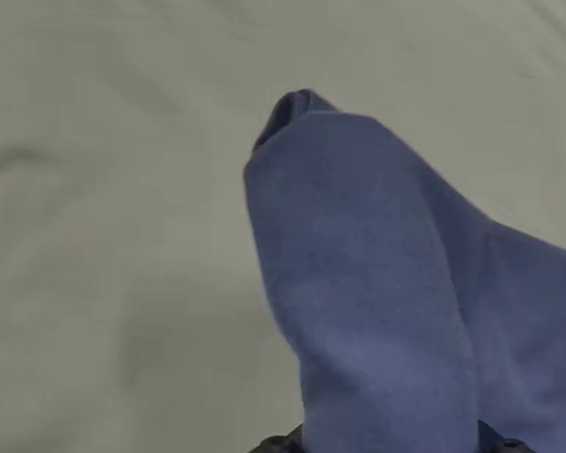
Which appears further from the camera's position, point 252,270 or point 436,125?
point 436,125

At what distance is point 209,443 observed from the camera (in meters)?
0.176

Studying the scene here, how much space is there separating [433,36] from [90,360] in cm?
33.1

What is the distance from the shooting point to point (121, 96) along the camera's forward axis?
0.902 ft

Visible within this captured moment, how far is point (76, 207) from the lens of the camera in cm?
23.4

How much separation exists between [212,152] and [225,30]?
120 millimetres

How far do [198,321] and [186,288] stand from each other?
1.8 centimetres

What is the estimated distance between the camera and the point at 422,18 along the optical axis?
31.7 centimetres

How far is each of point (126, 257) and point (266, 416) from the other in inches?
4.32

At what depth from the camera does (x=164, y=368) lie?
0.632 feet

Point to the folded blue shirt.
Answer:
(382, 331)

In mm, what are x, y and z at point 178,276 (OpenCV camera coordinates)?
(-55, 25, 214)

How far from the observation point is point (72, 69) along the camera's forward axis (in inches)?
11.48

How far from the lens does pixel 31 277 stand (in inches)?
8.48

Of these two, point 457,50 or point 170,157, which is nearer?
point 170,157

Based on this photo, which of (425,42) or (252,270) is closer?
(252,270)

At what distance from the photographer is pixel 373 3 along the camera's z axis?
0.325 m

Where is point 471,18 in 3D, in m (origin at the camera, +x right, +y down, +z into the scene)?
(0.160, -0.194, 0.322)
